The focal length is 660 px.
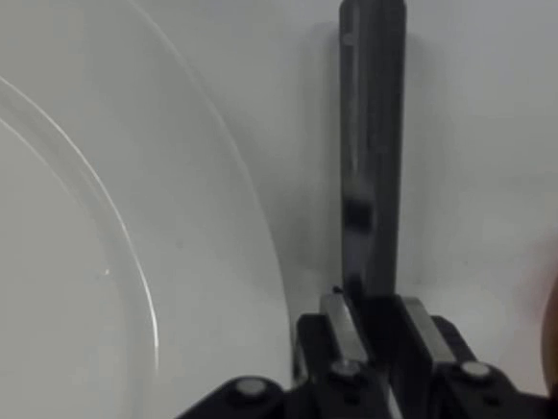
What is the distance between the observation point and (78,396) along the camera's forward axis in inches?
7.28

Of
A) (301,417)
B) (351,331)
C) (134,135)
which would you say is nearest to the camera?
(301,417)

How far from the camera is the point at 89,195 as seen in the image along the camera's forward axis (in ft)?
0.577

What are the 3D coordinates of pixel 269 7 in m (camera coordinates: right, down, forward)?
(-0.003, -0.053, 0.178)

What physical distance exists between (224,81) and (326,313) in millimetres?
69

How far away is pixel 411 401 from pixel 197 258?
0.215 ft

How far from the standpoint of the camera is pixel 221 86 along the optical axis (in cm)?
18.0

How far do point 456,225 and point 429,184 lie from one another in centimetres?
1.3

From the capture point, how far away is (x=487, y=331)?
0.183 m

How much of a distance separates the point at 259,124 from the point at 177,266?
0.146 ft

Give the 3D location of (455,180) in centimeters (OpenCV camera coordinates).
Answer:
(4.7, -0.7, 18.0)

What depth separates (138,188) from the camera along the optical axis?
17.1 centimetres

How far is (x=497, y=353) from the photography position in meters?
0.184

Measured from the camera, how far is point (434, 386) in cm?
12.6

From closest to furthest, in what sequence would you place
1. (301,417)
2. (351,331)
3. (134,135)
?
(301,417)
(351,331)
(134,135)

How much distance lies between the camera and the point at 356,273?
169 millimetres

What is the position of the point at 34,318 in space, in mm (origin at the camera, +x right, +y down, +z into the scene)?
(-70, 31, 184)

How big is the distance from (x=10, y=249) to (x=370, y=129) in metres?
0.104

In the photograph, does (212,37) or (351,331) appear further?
(212,37)

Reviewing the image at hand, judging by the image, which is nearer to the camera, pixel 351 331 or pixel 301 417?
pixel 301 417

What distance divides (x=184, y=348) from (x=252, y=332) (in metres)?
0.019

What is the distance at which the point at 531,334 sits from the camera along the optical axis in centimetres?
18.3

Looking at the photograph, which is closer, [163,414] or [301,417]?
[301,417]
